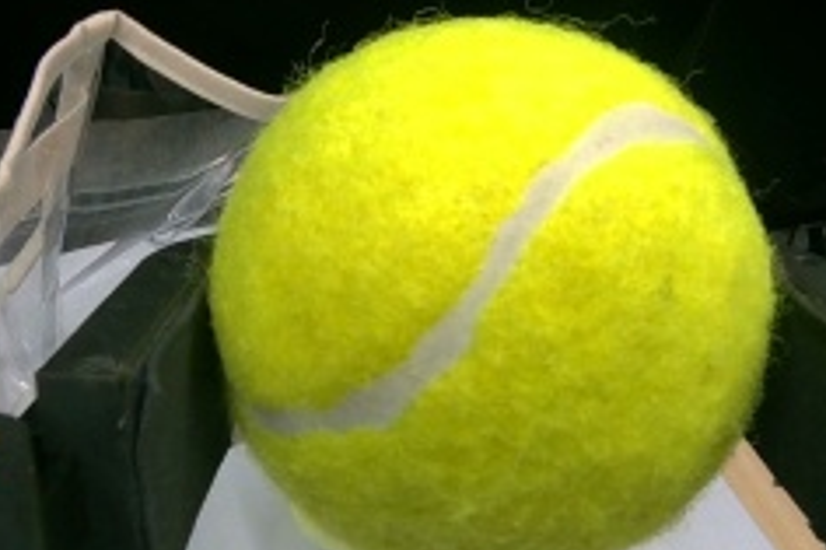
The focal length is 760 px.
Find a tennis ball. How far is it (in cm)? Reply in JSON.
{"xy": [491, 260], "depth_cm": 6.5}
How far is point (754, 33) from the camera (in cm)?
138.4
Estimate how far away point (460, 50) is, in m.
0.075
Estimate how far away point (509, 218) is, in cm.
6.6
